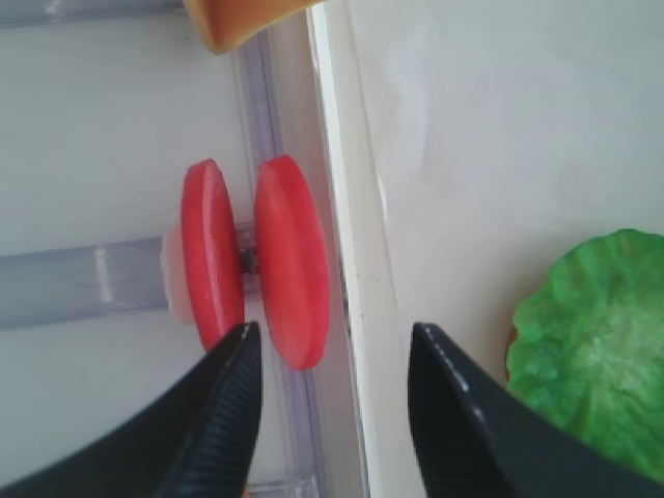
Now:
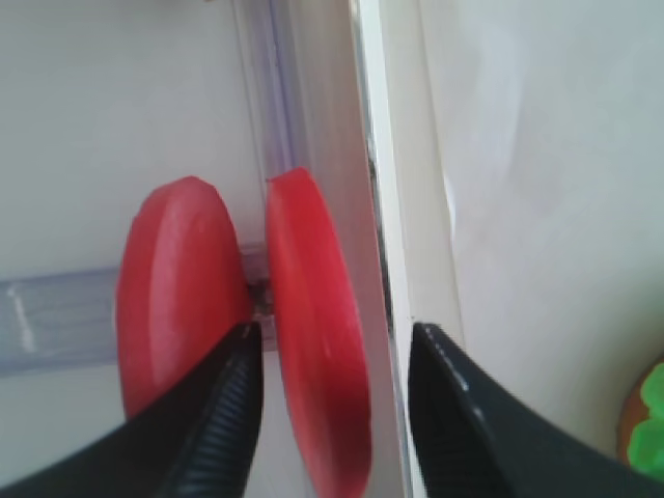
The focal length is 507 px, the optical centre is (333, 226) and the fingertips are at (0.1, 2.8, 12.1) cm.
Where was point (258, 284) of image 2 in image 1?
[247, 251]
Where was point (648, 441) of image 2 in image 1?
[520, 354]
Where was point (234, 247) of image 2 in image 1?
[232, 224]
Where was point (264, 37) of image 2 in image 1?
[254, 81]
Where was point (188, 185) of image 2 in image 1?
[210, 165]
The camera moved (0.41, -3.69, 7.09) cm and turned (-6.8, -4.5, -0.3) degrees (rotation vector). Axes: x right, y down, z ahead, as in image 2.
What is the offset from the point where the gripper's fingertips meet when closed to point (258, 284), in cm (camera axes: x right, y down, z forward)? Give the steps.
Match in image 1: (247, 251)
Lens distortion: small
Corrected for the turn = (247, 251) rotated by (6.8, 4.5, 0.3) degrees = (288, 190)
Shift in y = 190 − 284 = -94 px
Pixels from centre = 190 − 226 = -36 px
Depth = (focal length × move down − pixels from centre × move ahead) ÷ shift = (507 × (-3.69) − (-36) × 7.09) ÷ (-94) = (-1870.83 − (-255.24)) ÷ (-94) = -1615.59 ÷ (-94) = 17.2 cm
Right of the camera = (x − centre x) × depth ÷ focal length = (258 − 333) × 17.2 ÷ 507 = -2.5 cm
Down from the camera = (y − centre y) × depth ÷ focal length = (284 − 226) × 17.2 ÷ 507 = 2.0 cm
From the fingertips = (right, down, depth) − fingertips = (-2.5, 2.0, 17.2) − (0.1, 2.8, 12.1) = (-2.6, -0.8, 5.1) cm
Is that point where the fingertips would close? no
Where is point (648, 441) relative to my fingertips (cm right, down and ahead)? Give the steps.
Match in image 1: (520, 354)
Lens distortion: small
Corrected for the turn = (520, 354) rotated by (6.8, 4.5, 0.3) degrees = (561, 296)
Shift in y = 296 − 441 = -145 px
Pixels from centre = 296 − 226 = 70 px
Depth = (focal length × move down − pixels from centre × move ahead) ÷ shift = (507 × (-3.69) − 70 × 7.09) ÷ (-145) = (-1870.83 − 496.3) ÷ (-145) = -2367.13 ÷ (-145) = 16.3 cm
Right of the camera = (x − centre x) × depth ÷ focal length = (648 − 333) × 16.3 ÷ 507 = 10.1 cm
Down from the camera = (y − centre y) × depth ÷ focal length = (441 − 226) × 16.3 ÷ 507 = 6.9 cm
From the fingertips = (right, down, depth) − fingertips = (10.1, 6.9, 16.3) − (0.1, 2.8, 12.1) = (10.0, 4.1, 4.2) cm
Is that point where the fingertips would close? no
